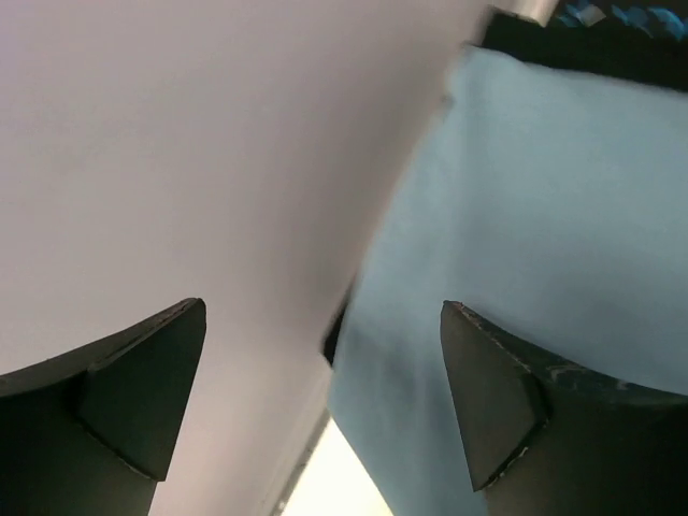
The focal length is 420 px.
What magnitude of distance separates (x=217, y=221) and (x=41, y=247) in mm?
80

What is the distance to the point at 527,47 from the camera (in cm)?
21.1

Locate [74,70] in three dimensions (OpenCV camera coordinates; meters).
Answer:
(-0.097, -0.071, 0.155)

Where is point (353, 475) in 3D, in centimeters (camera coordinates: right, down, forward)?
(1.2, 14.2, 28.0)

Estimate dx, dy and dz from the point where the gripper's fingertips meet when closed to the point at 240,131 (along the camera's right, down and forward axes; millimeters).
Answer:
(-42, -82, 61)

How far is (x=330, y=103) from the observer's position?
237 mm

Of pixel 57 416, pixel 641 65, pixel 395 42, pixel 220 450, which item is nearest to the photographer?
pixel 57 416

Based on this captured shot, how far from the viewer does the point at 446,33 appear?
0.268m

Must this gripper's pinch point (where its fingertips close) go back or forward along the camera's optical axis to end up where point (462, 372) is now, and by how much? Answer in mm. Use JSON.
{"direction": "back", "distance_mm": 28}

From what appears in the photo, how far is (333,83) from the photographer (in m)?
0.232

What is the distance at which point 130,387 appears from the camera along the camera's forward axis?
98 mm

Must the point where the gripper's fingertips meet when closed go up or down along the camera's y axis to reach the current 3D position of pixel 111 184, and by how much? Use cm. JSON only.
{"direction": "up", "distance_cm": 5.1}

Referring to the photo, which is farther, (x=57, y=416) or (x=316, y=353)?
(x=316, y=353)

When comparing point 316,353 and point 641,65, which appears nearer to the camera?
point 641,65

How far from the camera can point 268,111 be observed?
215mm

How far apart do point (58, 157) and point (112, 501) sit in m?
0.134

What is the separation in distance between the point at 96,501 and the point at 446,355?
0.342ft

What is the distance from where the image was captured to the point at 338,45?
22.3 cm

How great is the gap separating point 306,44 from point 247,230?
10.3 centimetres

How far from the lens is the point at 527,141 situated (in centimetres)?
18.7

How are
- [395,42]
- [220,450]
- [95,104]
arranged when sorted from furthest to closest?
[220,450], [395,42], [95,104]

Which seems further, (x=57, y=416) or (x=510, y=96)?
(x=510, y=96)

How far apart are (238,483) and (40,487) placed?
11.87 inches

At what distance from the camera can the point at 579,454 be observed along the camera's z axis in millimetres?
63

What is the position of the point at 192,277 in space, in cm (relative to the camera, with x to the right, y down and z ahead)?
(-7.9, 0.9, 23.3)

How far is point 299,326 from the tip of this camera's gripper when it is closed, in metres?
0.165

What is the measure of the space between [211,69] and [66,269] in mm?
110
